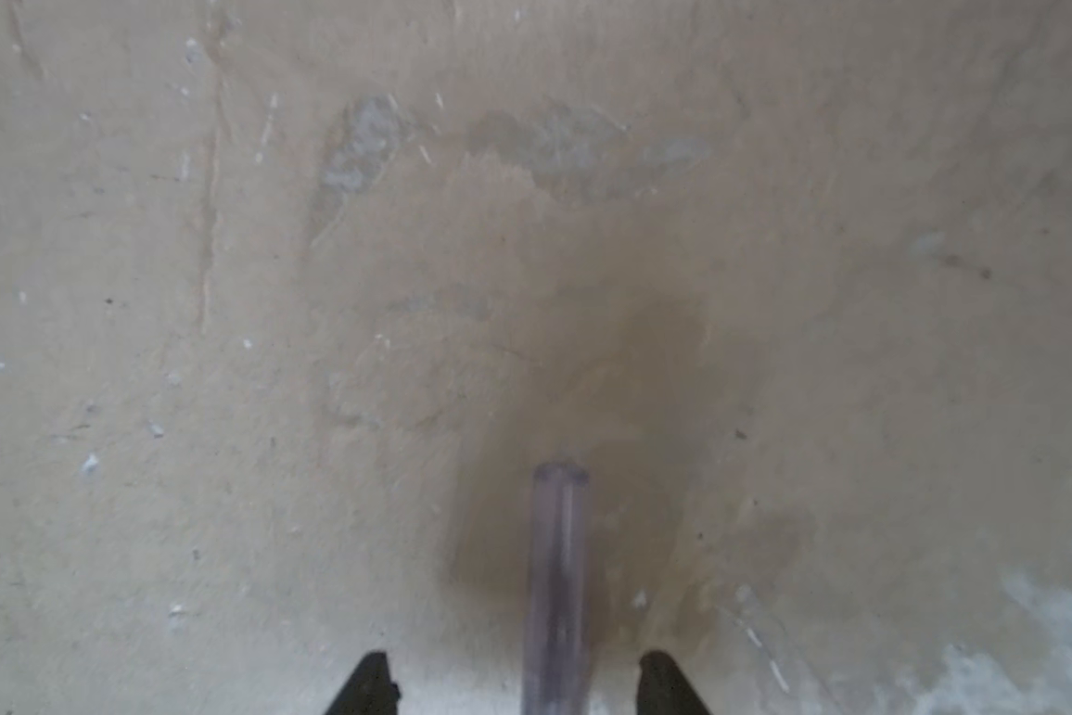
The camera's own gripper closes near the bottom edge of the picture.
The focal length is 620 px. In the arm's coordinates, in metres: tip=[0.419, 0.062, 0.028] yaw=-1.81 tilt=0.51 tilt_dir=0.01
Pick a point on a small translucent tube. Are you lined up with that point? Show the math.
Small translucent tube: pixel (562, 482)
Spot straight below the gripper: (529, 643)
Offset right in the picture: about 0.006 m
Offset up in the picture: about 0.026 m
Picture right, in the arm's axes = (cos(yaw), sin(yaw)) = (cos(-1.81), sin(-1.81)) = (-0.237, -0.972)
Picture up, in the arm's axes = (-sin(yaw), cos(yaw)) = (0.972, -0.237)
Move = offset right * picture right + offset up * picture up = 0.006 * (-0.237, -0.972) + 0.026 * (0.972, -0.237) = (0.024, -0.012) m
Target = tip + move = (0.419, 0.062) + (0.024, -0.012) = (0.443, 0.050) m
Distance to move = sqrt(0.024^2 + (-0.012)^2) = 0.027 m
Lined up (within 0.02 m)? 0.027 >= 0.02, so no
